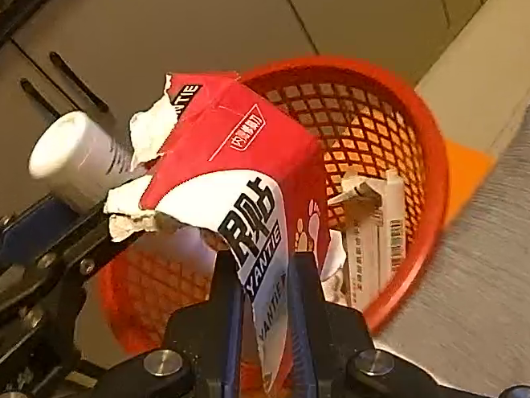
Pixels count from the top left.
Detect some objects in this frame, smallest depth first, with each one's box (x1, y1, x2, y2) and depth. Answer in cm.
- red plastic basket: [100, 56, 448, 355], 30.4 cm
- white small box: [379, 169, 406, 292], 31.8 cm
- white small box: [342, 174, 385, 310], 33.6 cm

